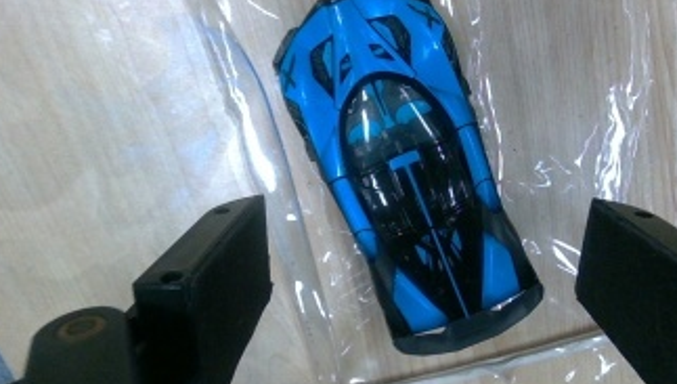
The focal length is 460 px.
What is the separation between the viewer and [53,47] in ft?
0.62

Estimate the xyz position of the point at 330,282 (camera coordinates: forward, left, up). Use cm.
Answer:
(22.2, 0.4, -4.4)

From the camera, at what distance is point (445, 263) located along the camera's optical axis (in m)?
0.18

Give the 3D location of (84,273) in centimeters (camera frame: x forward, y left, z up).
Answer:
(22.0, 11.7, -3.8)

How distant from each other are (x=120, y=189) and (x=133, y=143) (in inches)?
0.87

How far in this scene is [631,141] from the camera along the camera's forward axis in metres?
0.20

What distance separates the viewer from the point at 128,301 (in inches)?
8.84

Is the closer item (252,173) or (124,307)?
(252,173)

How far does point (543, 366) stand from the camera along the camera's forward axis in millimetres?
239

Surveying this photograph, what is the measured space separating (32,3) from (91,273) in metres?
0.12

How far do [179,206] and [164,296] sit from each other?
0.493 feet

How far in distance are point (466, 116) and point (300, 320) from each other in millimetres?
128

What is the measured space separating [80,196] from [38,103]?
41 mm

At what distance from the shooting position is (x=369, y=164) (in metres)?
0.18

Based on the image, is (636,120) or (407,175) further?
(636,120)

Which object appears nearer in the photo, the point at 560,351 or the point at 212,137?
the point at 212,137

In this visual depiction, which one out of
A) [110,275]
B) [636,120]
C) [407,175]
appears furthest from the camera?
[110,275]

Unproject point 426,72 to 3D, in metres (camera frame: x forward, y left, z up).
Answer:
(0.169, -0.033, 0.045)

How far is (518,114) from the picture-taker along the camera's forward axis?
19.6 centimetres

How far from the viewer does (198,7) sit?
184 mm

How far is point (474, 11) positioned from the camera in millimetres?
183

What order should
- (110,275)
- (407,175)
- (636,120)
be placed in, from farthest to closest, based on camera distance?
(110,275) → (636,120) → (407,175)

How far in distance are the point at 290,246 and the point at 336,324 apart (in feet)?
0.16
